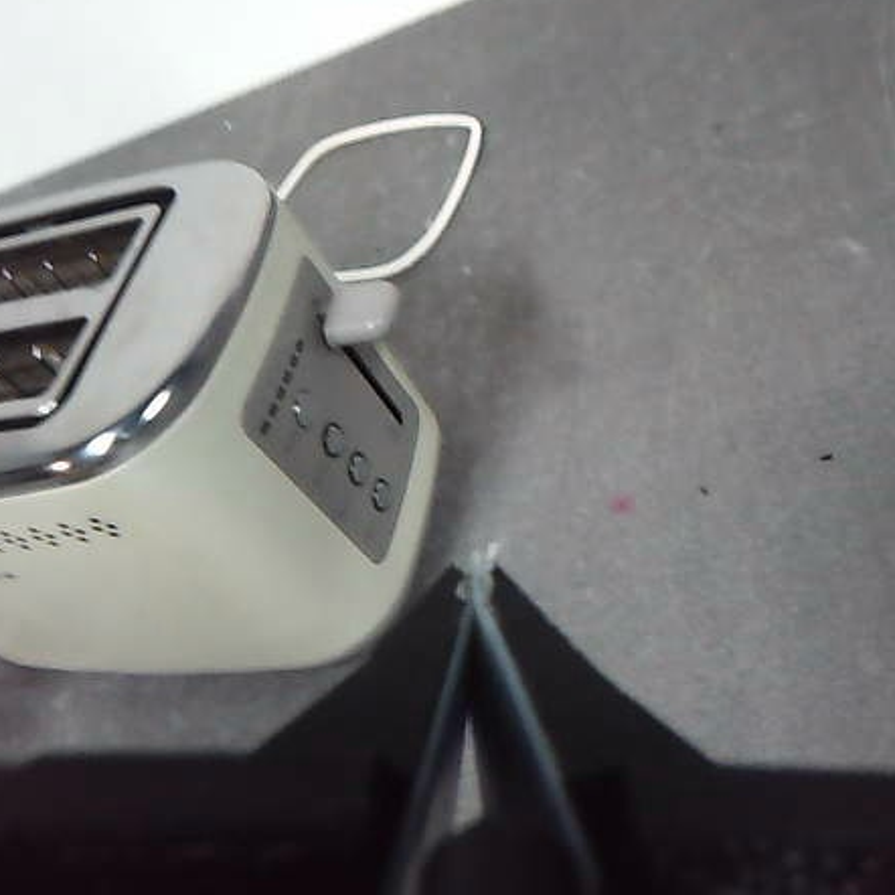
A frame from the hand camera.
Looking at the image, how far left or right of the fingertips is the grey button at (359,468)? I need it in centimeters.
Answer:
5.2 centimeters left
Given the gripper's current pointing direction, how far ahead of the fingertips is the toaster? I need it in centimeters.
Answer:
14.5 centimeters
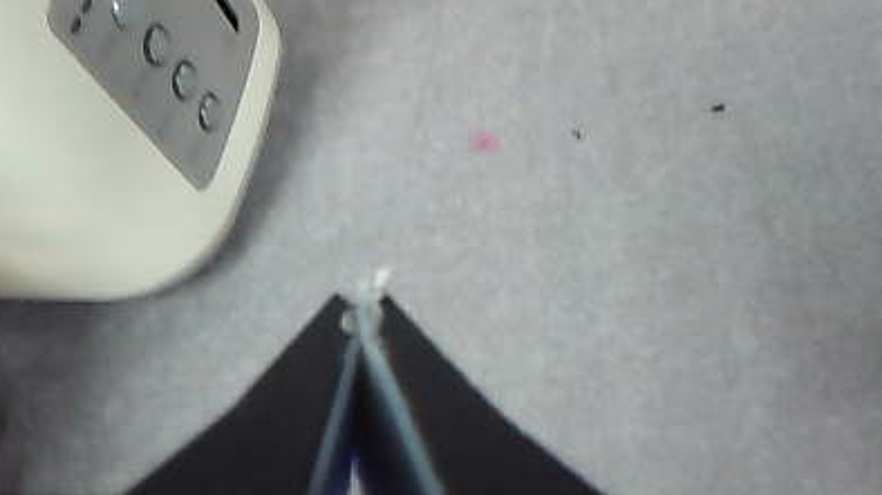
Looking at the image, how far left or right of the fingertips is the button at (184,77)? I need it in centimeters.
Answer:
6.6 centimeters left
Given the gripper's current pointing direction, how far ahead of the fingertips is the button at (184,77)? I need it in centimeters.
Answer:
21.5 centimeters
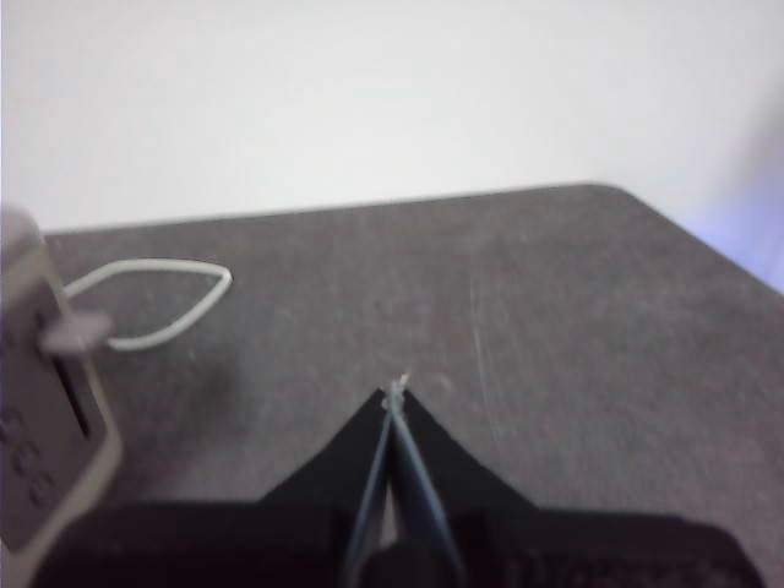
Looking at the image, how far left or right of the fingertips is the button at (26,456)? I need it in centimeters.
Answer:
17.1 centimeters left
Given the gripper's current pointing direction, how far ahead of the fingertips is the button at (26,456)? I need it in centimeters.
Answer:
9.4 centimeters
